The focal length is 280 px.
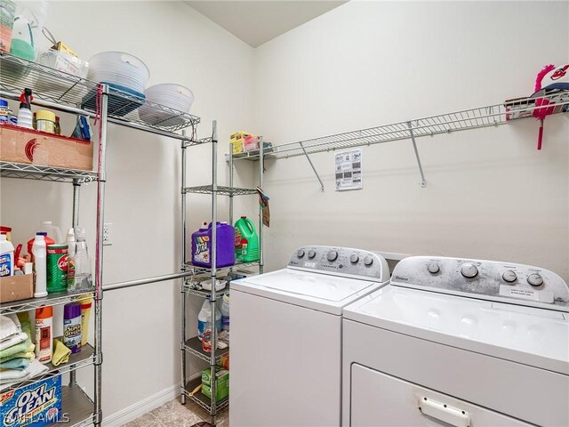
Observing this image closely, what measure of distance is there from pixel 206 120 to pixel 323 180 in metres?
1.04

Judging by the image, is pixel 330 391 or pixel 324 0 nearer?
pixel 330 391

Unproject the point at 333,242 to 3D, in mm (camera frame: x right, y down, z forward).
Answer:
(364, 213, 2068)

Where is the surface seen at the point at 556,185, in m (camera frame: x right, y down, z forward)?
(1.29, -0.13, 1.33)

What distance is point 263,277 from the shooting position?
162 cm

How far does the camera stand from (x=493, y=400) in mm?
784

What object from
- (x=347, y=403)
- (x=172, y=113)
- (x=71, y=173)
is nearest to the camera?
(x=347, y=403)

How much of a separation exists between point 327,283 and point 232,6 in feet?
6.98

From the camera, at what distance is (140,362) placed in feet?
5.99

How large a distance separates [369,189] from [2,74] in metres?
1.96

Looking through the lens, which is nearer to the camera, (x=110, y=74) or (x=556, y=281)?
(x=556, y=281)

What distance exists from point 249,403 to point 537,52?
7.30 ft

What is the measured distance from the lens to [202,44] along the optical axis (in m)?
2.20

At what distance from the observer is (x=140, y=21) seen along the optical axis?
72.4 inches

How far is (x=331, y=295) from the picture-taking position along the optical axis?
123 centimetres

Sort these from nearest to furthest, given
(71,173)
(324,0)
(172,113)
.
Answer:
(71,173), (172,113), (324,0)

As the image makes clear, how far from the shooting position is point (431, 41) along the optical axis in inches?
65.9

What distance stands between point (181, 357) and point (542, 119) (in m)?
2.56

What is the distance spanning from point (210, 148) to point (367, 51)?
134cm

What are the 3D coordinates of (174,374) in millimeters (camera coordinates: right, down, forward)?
(-784, 1152, 2004)

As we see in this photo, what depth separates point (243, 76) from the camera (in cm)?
255

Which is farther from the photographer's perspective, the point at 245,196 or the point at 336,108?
the point at 245,196

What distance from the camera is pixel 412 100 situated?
5.71 ft
